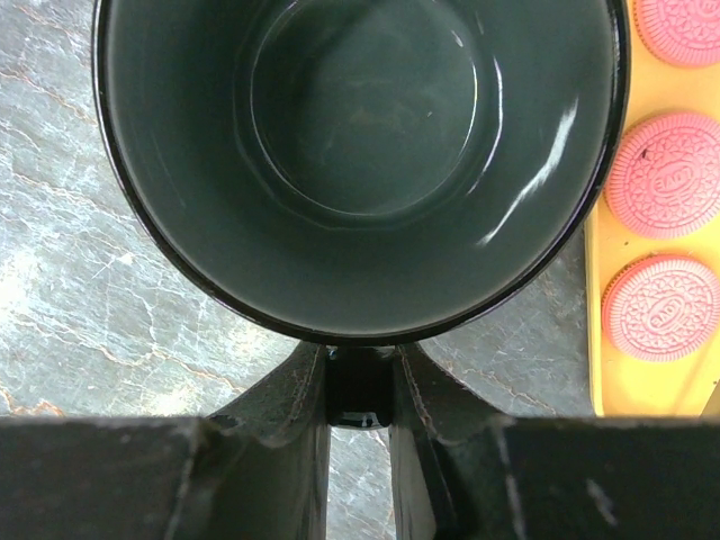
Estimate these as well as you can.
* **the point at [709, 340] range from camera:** 7.7 inches
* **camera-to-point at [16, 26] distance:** 6.6 inches
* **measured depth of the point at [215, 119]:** 5.1 inches
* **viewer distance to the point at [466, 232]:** 4.8 inches
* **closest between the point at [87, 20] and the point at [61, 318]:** The point at [87, 20]
